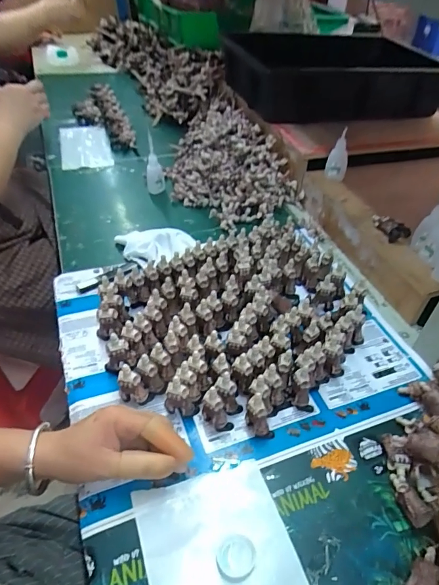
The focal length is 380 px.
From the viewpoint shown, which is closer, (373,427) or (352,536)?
(352,536)

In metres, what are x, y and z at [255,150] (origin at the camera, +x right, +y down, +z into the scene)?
(0.076, -0.264, 0.779)

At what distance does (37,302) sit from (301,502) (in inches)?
28.07

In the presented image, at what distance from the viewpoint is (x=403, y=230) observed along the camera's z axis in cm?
56.1

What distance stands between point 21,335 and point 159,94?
2.189 ft

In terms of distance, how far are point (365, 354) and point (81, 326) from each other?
372 mm

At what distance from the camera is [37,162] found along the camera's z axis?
1314 mm

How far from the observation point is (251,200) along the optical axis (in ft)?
2.338

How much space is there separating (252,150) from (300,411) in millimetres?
546

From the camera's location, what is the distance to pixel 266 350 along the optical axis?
16.70 inches

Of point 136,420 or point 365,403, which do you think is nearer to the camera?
point 136,420

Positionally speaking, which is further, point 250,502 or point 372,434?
point 372,434

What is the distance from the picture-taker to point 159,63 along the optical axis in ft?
3.587

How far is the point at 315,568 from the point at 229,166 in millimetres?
649

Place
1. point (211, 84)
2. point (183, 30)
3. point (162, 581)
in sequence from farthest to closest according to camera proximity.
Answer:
point (183, 30) > point (211, 84) > point (162, 581)

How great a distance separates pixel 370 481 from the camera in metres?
0.348

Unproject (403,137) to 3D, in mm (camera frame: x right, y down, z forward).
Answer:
(376, -303, 786)

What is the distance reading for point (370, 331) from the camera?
506 millimetres

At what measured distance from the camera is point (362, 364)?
1.516 feet

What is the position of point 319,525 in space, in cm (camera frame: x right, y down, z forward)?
(9.3, 21.5, 31.7)

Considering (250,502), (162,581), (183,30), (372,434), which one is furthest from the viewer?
(183,30)

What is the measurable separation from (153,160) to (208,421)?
53.0 centimetres

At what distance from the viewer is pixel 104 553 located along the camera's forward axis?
0.310 metres
